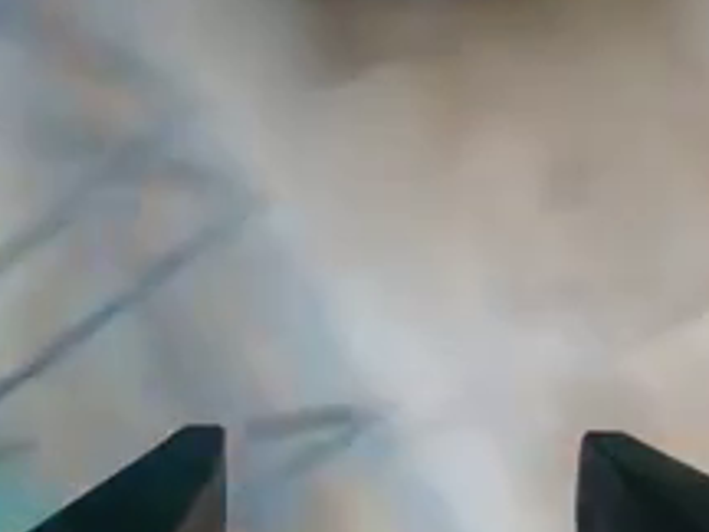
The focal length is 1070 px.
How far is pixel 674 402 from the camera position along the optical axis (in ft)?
0.95

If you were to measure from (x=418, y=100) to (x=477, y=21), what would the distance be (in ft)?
0.09

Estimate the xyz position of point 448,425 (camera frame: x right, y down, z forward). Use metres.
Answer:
(0.027, 0.046, 0.309)

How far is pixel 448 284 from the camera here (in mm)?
313

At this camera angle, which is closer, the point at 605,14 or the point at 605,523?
the point at 605,523

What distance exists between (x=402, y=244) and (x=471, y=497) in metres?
0.08

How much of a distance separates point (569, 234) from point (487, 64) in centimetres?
5.6

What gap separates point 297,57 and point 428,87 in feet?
0.14

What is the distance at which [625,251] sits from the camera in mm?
298

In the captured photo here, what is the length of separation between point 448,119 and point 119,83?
11.3cm

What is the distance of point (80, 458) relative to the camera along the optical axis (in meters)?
0.34

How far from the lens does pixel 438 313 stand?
1.027 feet

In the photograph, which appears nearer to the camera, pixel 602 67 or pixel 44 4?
pixel 602 67

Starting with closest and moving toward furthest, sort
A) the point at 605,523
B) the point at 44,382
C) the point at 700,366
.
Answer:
1. the point at 605,523
2. the point at 700,366
3. the point at 44,382

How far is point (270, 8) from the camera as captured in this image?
339 millimetres

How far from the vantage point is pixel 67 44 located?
0.36 m

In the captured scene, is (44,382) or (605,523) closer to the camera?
(605,523)

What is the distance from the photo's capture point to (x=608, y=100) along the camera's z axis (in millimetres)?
304

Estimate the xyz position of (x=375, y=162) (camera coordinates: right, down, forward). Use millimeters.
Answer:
(6, -31, 323)

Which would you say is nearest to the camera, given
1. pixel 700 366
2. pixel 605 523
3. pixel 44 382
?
pixel 605 523

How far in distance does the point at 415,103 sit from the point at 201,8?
0.08 meters

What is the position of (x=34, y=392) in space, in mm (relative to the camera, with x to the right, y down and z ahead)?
(-108, 43, 352)

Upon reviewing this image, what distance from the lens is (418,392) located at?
0.31 meters
